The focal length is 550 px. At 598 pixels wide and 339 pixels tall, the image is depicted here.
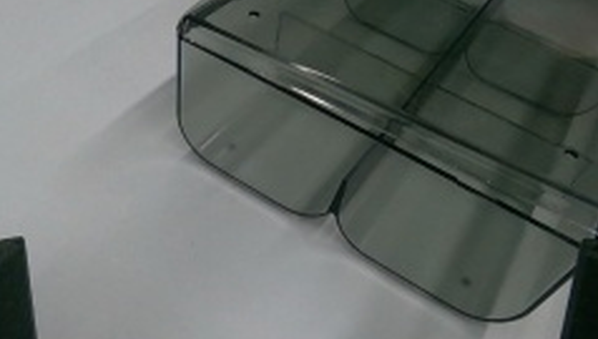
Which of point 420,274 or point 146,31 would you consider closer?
point 420,274

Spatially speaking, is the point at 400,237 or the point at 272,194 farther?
the point at 272,194

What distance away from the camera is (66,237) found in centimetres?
15.8

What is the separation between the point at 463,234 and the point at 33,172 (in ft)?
0.436

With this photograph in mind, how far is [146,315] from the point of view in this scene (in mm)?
146

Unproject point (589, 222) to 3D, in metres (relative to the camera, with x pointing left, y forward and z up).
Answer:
(-0.067, 0.133, -0.013)

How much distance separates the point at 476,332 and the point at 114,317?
0.106m

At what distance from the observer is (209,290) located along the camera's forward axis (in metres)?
0.156

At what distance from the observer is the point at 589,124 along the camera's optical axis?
0.240 m

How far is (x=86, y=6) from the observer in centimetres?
24.1

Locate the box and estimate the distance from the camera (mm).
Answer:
[433, 81], 215 mm

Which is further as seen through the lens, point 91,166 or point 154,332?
point 91,166

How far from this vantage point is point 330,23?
0.256 meters

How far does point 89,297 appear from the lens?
0.480 feet

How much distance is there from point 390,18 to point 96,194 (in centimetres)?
16.7

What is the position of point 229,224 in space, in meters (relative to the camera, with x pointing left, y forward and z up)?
(0.023, 0.174, -0.018)

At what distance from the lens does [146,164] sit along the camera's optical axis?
0.184 m

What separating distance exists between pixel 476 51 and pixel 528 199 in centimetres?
14.7
